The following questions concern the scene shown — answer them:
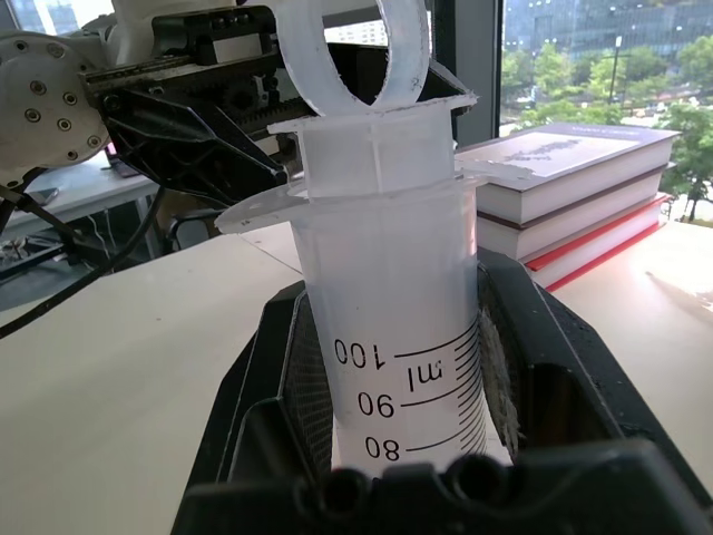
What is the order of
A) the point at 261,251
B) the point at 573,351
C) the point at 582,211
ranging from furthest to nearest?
the point at 261,251, the point at 582,211, the point at 573,351

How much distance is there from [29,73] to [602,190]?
40.9 centimetres

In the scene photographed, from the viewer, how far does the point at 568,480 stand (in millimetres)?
52

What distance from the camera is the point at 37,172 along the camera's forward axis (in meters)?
0.199

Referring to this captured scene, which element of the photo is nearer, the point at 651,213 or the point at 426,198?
the point at 426,198

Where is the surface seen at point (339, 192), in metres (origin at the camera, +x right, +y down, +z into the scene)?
(-0.002, -0.012, 0.072)

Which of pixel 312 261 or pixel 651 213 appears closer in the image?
pixel 312 261

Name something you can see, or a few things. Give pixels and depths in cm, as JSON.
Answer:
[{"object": "syringe", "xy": [389, 334], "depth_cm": 7.7}]

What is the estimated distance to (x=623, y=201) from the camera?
403 millimetres

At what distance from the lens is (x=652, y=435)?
0.192ft

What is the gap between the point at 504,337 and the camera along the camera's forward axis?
6.9 cm

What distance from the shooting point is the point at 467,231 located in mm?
76

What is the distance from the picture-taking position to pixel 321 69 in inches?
2.73

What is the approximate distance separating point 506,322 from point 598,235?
390 mm

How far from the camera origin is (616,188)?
38.8 centimetres

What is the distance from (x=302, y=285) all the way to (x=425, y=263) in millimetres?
30

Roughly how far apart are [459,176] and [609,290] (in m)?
0.389

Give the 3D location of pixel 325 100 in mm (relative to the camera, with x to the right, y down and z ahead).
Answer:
(-4, -27, 71)
